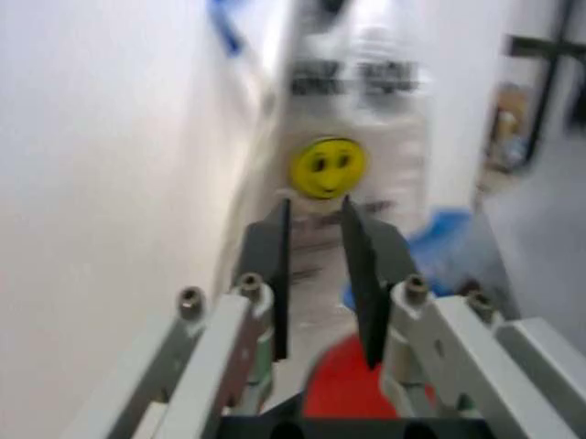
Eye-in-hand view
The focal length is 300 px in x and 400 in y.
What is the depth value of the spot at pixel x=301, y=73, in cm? About 34.6 cm.
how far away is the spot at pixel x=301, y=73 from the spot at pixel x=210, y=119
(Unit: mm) About 113 mm.
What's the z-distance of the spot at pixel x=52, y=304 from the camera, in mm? About 295 mm.
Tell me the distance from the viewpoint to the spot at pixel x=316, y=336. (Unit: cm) About 49.1 cm.
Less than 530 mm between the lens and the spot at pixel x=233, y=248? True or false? True.
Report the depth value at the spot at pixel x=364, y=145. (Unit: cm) About 40.1 cm.
